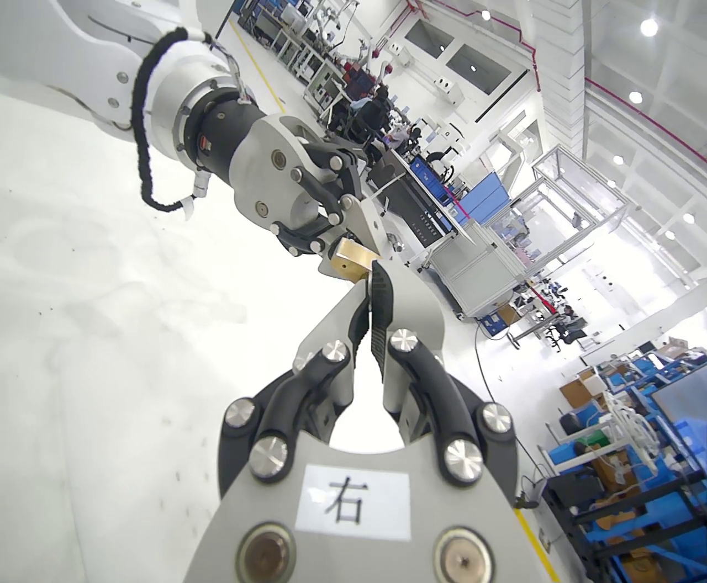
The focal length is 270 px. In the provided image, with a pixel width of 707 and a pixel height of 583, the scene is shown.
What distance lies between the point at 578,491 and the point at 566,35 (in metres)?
5.12

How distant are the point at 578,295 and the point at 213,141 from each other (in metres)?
7.45

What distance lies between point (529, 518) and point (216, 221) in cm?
248.0

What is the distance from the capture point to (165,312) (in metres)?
0.30

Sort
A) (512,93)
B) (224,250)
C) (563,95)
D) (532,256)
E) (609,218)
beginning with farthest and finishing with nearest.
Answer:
(512,93) > (563,95) > (532,256) > (609,218) > (224,250)

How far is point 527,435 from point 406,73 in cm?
761.4

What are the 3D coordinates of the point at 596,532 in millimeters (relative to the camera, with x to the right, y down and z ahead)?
(1789, 1891, 1649)

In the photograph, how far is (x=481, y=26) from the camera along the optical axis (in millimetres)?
5072

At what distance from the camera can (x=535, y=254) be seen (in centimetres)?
279.1

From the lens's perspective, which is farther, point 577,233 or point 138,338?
point 577,233

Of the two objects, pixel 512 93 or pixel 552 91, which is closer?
pixel 552 91

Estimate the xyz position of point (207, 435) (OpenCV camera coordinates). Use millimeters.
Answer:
(-149, 157, 250)

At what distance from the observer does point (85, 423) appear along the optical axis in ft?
0.64

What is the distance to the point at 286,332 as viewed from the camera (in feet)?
1.30

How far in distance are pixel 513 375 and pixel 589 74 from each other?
207.77 inches

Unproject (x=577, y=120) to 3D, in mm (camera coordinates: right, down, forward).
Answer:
(4281, -3060, 4712)

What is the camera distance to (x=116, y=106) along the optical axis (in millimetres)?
176

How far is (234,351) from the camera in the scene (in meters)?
0.32

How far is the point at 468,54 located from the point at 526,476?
7.82 meters

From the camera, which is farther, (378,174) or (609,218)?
(378,174)

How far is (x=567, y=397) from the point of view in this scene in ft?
13.85

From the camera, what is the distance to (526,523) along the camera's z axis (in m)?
1.54

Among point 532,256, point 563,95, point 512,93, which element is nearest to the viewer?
point 532,256
